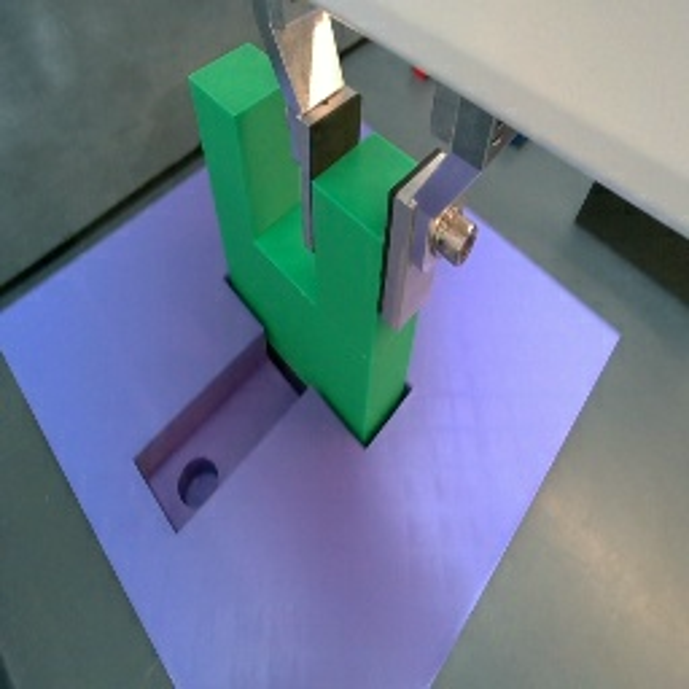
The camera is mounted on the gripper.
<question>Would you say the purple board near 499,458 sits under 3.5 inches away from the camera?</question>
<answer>No</answer>
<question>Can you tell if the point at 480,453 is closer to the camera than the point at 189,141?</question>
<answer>Yes</answer>
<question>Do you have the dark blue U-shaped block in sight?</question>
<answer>No</answer>
